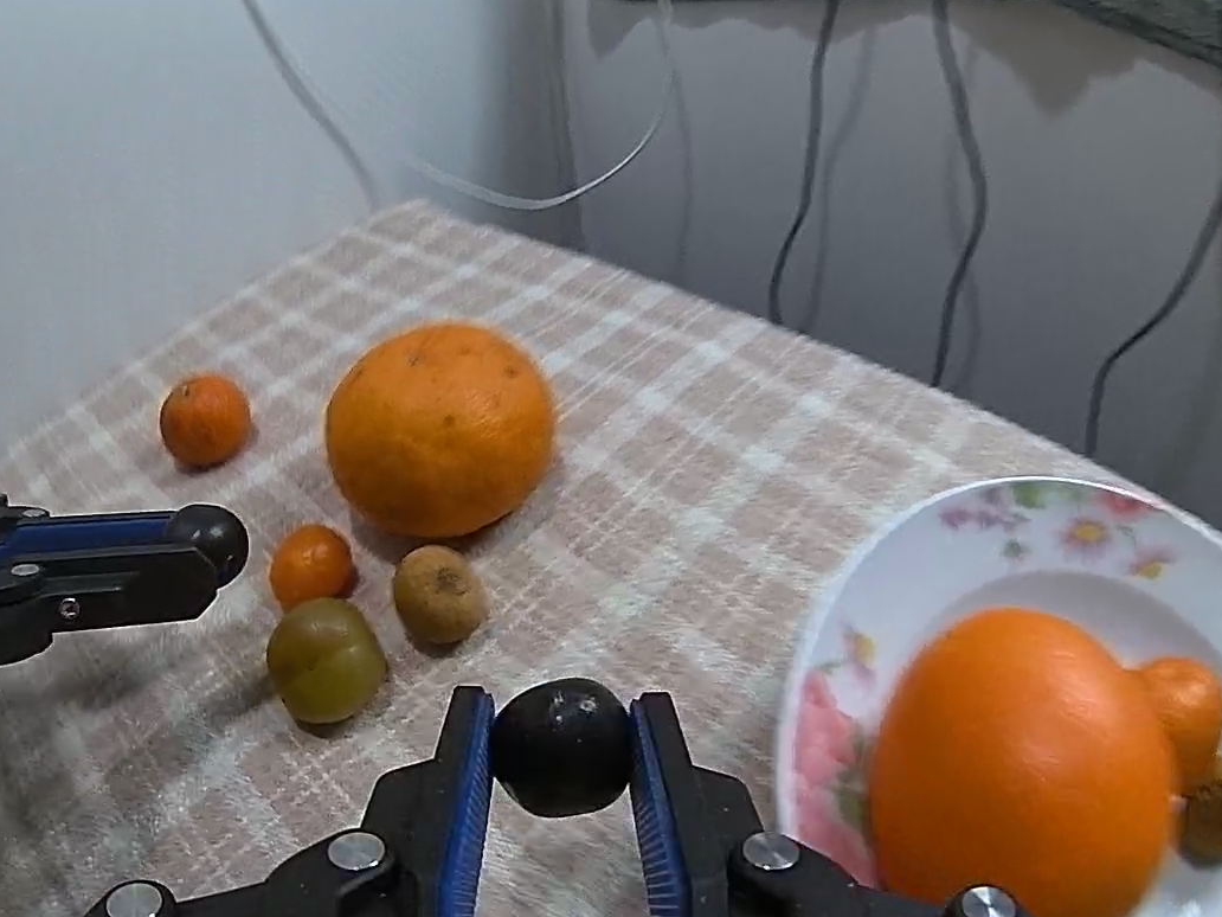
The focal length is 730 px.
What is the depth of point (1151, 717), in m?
0.10
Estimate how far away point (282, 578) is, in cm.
21.4
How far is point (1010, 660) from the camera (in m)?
0.11
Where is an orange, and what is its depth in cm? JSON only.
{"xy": [438, 429], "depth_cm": 20.2}
